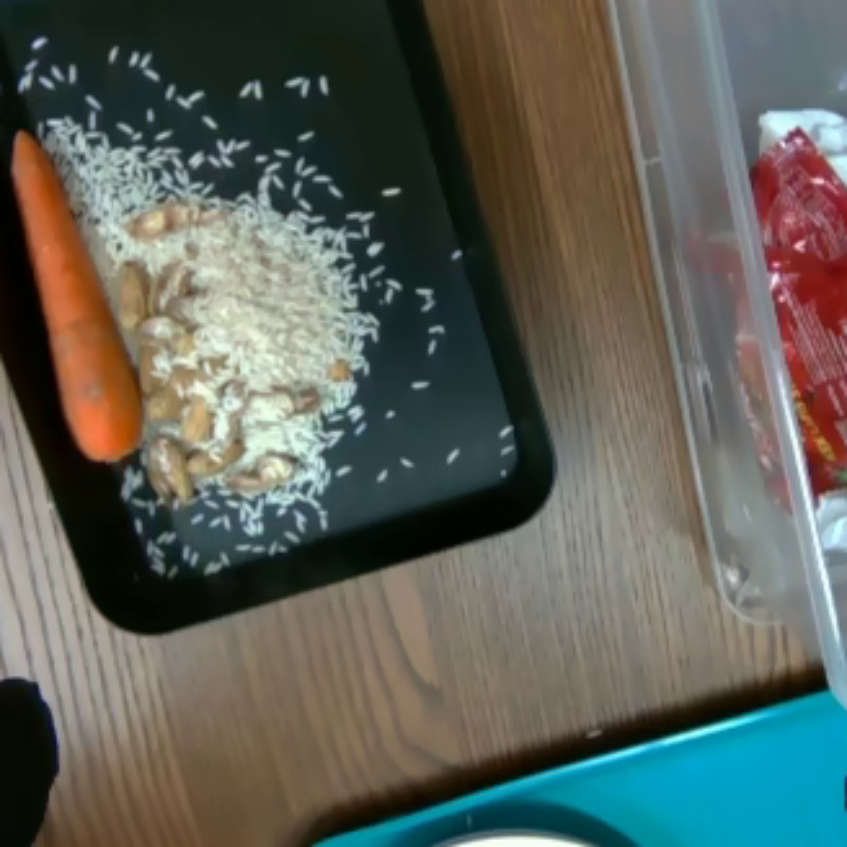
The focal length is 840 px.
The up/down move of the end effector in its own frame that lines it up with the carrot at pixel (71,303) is 0.025 meters down.
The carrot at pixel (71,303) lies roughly 0.284 meters from the fingertips.
